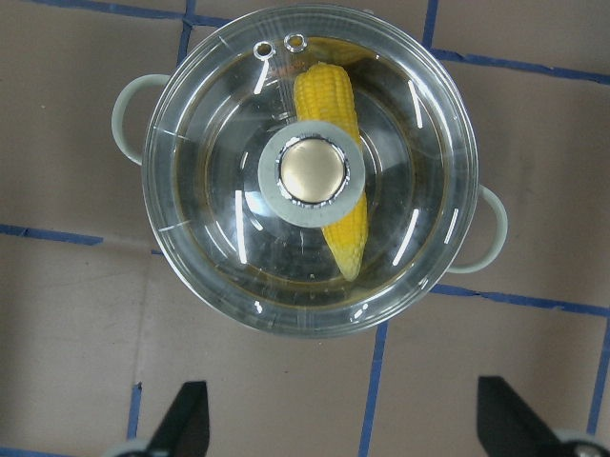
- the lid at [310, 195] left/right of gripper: left
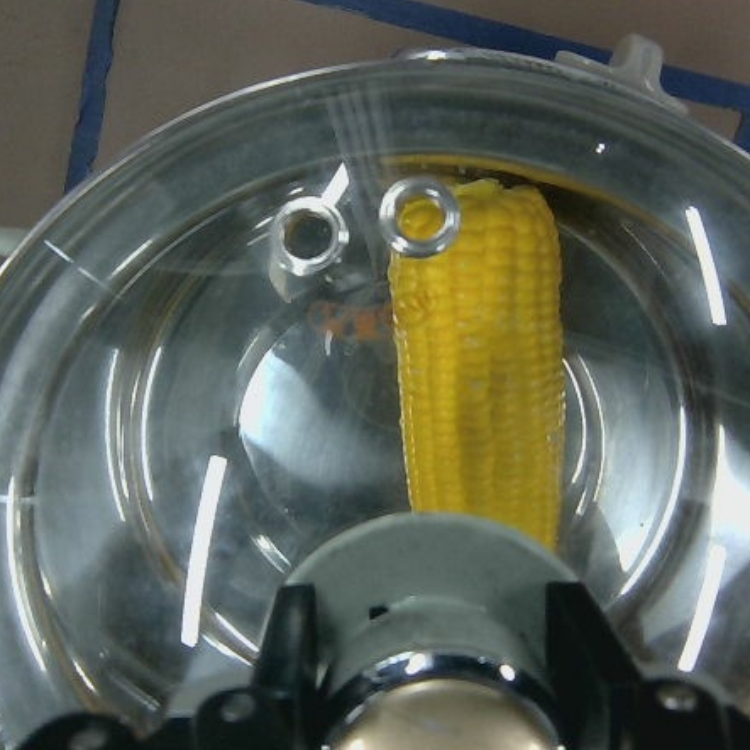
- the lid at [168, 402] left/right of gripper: left
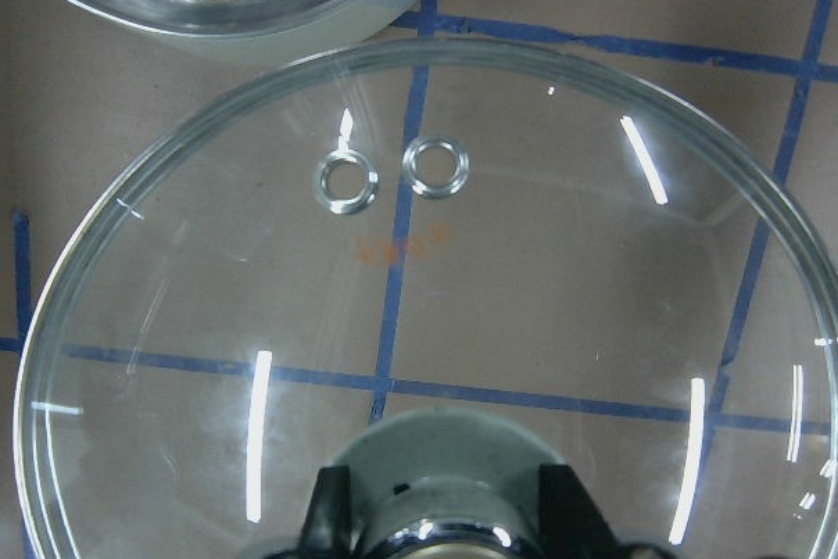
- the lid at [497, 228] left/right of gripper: right
